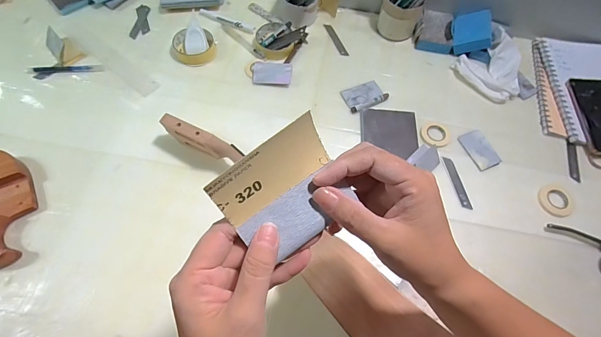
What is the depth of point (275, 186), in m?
0.21
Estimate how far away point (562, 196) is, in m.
0.55
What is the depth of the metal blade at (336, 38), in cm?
69.4
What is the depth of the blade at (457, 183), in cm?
56.6
